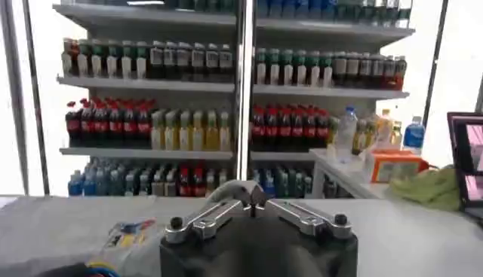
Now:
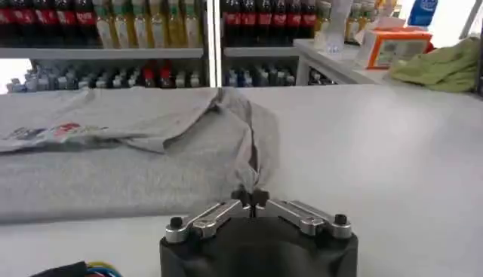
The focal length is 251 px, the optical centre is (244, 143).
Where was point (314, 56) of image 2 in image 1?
[327, 167]
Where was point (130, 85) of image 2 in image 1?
[167, 180]
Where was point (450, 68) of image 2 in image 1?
[437, 190]
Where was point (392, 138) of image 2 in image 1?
[385, 252]
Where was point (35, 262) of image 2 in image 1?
out of view
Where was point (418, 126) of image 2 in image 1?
[408, 241]
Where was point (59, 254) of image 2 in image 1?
out of view
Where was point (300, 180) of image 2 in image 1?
out of view
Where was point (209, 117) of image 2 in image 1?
hidden
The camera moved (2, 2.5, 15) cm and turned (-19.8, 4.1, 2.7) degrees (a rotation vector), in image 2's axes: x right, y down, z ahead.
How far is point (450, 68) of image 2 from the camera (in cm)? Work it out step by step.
In image 1: (437, 190)
Lens distortion: small
Without the rotation = (437, 190) rotated by (19.8, -4.1, -2.7) degrees = (410, 94)
Shift in x = 410 − 450 = -40 px
Pixels from centre = 410 − 244 = 166 px
Depth = (focal length × move right − pixels from centre × move ahead) ÷ shift = (251 × 2 − 166 × 15) ÷ (-40) = (502 − 2490) ÷ (-40) = -1988 ÷ (-40) = 49.7 cm
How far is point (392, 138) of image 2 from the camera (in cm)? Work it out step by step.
In image 1: (385, 252)
Lens distortion: small
Without the rotation = (385, 252) rotated by (19.8, -4.1, -2.7) degrees = (355, 152)
Shift in x = 355 − 392 = -37 px
Pixels from centre = 355 − 244 = 111 px
Depth = (focal length × move right − pixels from centre × move ahead) ÷ shift = (251 × 2 − 111 × 15) ÷ (-37) = (502 − 1665) ÷ (-37) = -1163 ÷ (-37) = 31.4 cm
